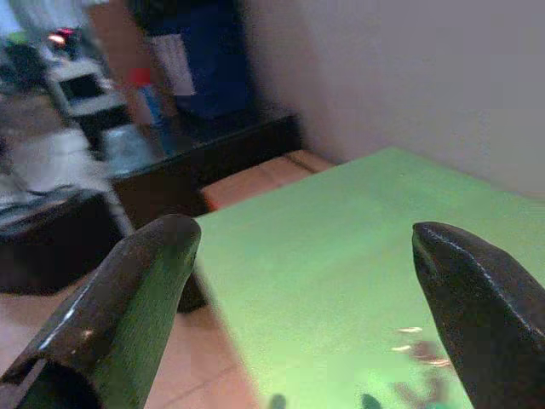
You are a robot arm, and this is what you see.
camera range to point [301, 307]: 38.1 centimetres
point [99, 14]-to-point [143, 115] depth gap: 13.8 centimetres
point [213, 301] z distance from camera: 40.8 centimetres
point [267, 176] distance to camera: 86.1 centimetres
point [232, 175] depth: 89.8 centimetres
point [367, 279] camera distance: 40.0 centimetres
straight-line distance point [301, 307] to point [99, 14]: 96.9 centimetres
